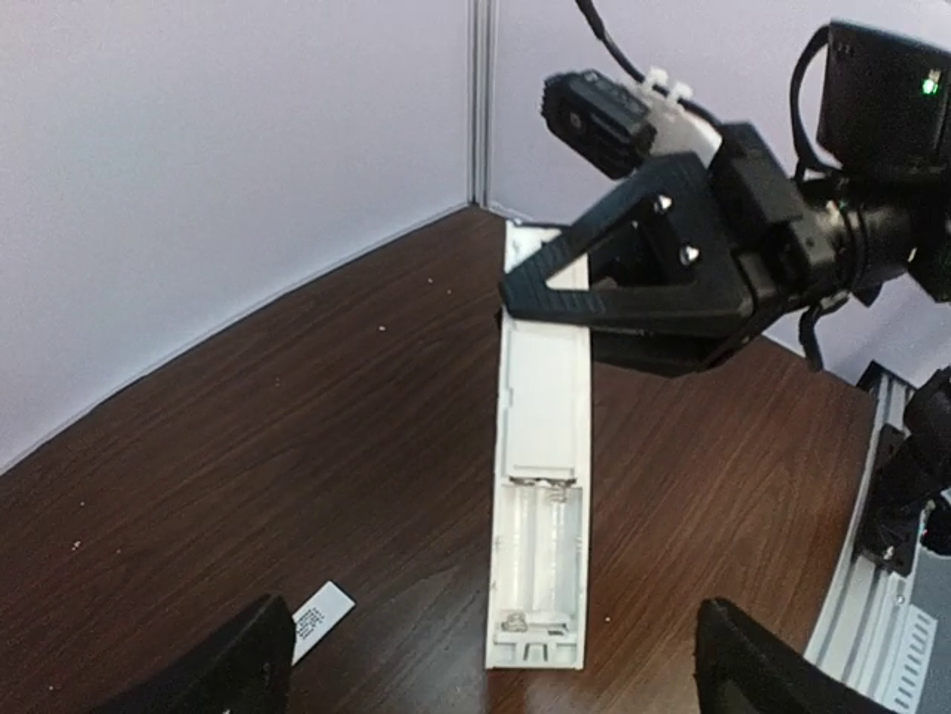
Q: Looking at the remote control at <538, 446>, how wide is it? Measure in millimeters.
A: about 30 millimeters
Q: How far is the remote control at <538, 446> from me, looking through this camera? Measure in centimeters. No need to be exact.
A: about 15 centimeters
